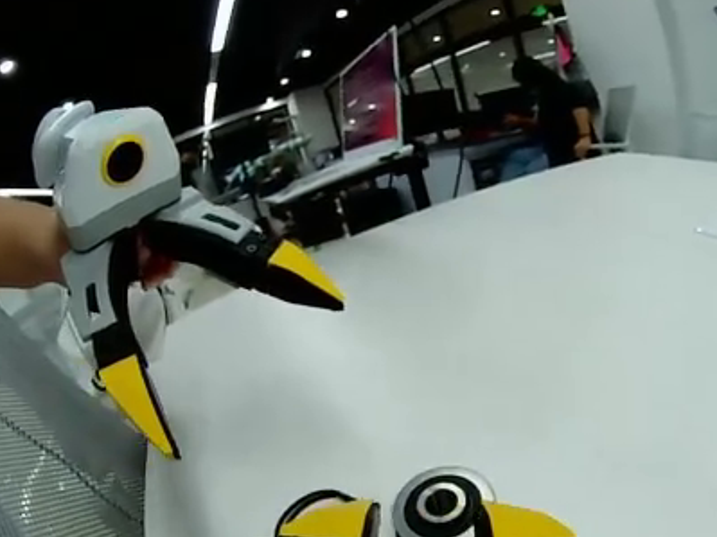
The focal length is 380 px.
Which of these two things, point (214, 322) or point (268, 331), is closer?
point (268, 331)

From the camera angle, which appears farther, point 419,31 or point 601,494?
point 419,31

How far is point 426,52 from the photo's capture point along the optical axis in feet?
11.24

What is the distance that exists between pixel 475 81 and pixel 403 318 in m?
3.47

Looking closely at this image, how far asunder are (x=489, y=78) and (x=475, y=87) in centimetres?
18.0

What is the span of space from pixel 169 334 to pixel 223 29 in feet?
10.38

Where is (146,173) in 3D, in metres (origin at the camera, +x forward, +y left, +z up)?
(0.190, 0.123, 0.057)

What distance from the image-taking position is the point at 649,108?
138.7cm

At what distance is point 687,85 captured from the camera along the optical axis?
116.2 cm

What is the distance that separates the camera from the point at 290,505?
0.17 metres

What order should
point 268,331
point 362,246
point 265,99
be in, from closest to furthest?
point 268,331
point 362,246
point 265,99

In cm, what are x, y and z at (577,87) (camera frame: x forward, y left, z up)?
(159.1, -107.9, 99.9)

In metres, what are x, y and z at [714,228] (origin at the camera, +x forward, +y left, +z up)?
(0.301, -0.409, 0.065)

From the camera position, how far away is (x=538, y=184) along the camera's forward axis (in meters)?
0.68

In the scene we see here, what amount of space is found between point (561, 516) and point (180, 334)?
0.47 meters

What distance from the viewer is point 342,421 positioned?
0.715 feet

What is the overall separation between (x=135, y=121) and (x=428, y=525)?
238mm

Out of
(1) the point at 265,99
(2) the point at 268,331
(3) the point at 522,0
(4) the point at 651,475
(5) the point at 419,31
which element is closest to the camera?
(4) the point at 651,475

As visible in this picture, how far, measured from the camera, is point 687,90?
1171 mm

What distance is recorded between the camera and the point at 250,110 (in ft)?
13.90

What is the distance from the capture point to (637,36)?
1293 mm

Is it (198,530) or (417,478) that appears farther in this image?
(198,530)

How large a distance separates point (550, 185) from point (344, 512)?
69.5cm
